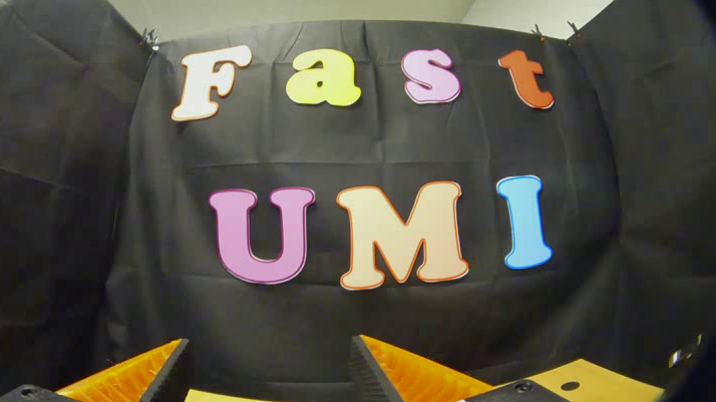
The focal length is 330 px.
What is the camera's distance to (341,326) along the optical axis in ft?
2.416

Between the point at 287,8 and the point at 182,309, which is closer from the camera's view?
the point at 182,309

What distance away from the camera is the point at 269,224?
78.3 centimetres

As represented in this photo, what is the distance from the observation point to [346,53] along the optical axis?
92.9 cm

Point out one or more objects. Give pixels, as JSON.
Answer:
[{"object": "table", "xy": [602, 385]}]

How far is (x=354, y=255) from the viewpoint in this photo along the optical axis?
0.764m

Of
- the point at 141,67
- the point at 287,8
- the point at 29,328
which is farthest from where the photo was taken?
the point at 287,8

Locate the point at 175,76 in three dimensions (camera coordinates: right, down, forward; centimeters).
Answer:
(-62.0, -50.8, 90.7)

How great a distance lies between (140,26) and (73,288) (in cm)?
109.2

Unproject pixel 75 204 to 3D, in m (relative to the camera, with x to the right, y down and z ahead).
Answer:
(-0.701, 0.019, 0.568)

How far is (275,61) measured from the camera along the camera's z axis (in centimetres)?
91.8

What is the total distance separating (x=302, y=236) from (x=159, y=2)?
2.306 m

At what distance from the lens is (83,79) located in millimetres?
562

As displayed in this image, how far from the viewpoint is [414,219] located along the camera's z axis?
0.787 metres

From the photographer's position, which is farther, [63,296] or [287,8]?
[287,8]

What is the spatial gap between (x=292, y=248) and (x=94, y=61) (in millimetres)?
844

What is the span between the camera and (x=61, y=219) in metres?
0.512

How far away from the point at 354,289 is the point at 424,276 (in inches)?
6.90
